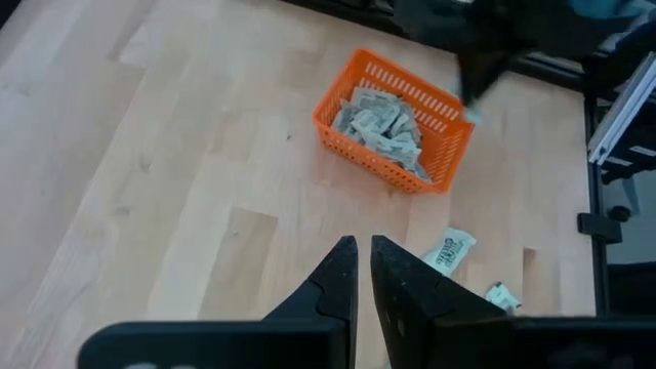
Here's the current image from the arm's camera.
Tell me the distance between the camera and point (x=509, y=17). Answer in cm. Leave out the unit.
Answer:
24.4
Of point (x=618, y=14) and point (x=333, y=152), which has the smaller depth?
Answer:
point (x=618, y=14)
What's the depth of point (x=618, y=74) in this frame in cm? Leave out the unit.
Answer:
44.0
Estimate the camera's range to point (x=69, y=133). Answer in cm. Leave out the unit.
Answer:
34.2
please estimate depth for point (x=621, y=26)
Answer in cm. Leave out the unit.
Answer:
20.9
